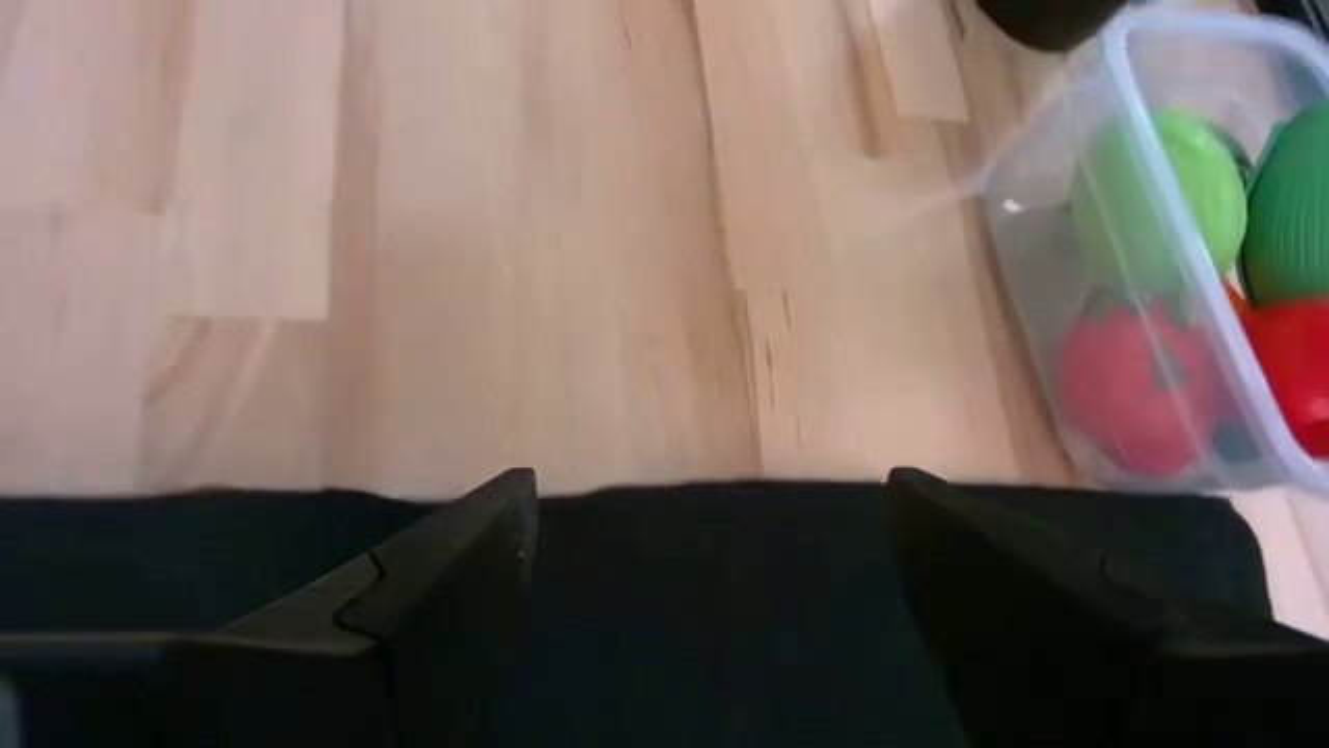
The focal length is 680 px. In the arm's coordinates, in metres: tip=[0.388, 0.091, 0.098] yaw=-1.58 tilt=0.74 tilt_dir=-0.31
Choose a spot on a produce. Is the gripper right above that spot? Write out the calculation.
Produce: pixel (1143, 397)
Spot straight below the gripper: (611, 549)
Error right in the picture: about 0.176 m
Error up in the picture: about 0.051 m
Picture right, in the arm's axes = (cos(yaw), sin(yaw)) = (cos(-1.58), sin(-1.58)) = (-0.009, -1.000)
Picture up, in the arm's axes = (-sin(yaw), cos(yaw)) = (1.000, -0.009)
Move = error right * picture right + error up * picture up = 0.176 * (-0.009, -1.000) + 0.051 * (1.000, -0.009) = (0.049, -0.176) m
New position = tip + move = (0.388, 0.091) + (0.049, -0.176) = (0.437, -0.085) m
Distance to move = sqrt(0.049^2 + (-0.176)^2) = 0.183 m
Lined up (within 0.02 m)? 0.183 >= 0.02, so no
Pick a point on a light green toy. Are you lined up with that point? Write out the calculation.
Light green toy: pixel (1128, 248)
Spot straight below the gripper: (611, 549)
Error right in the picture: about 0.160 m
Error up in the picture: about 0.094 m
Picture right, in the arm's axes = (cos(yaw), sin(yaw)) = (cos(-1.58), sin(-1.58)) = (-0.009, -1.000)
Picture up, in the arm's axes = (-sin(yaw), cos(yaw)) = (1.000, -0.009)
Move = error right * picture right + error up * picture up = 0.160 * (-0.009, -1.000) + 0.094 * (1.000, -0.009) = (0.093, -0.161) m
New position = tip + move = (0.388, 0.091) + (0.093, -0.161) = (0.481, -0.070) m
Distance to move = sqrt(0.093^2 + (-0.161)^2) = 0.186 m
Lined up (within 0.02 m)? 0.186 >= 0.02, so no
